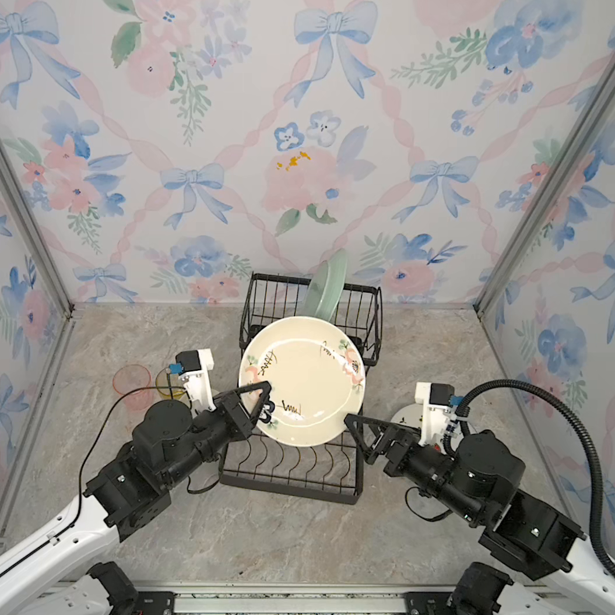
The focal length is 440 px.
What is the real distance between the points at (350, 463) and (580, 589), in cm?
46.4
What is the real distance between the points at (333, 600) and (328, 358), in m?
0.447
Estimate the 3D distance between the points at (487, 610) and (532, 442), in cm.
52.7
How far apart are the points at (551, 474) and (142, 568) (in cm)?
90.1
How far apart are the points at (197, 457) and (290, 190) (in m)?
0.685
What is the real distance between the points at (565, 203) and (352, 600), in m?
0.939
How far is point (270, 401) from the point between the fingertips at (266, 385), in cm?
2.6
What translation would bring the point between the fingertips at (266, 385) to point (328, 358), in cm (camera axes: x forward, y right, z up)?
1.0, 9.8, 4.1
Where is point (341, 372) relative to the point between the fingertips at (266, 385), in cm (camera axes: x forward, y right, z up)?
1.1, 11.9, 2.0
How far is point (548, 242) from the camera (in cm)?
100.6
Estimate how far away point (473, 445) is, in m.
0.516
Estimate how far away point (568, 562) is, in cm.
48.3
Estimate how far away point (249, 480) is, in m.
0.892
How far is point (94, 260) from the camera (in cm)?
114.8
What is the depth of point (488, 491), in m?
0.510
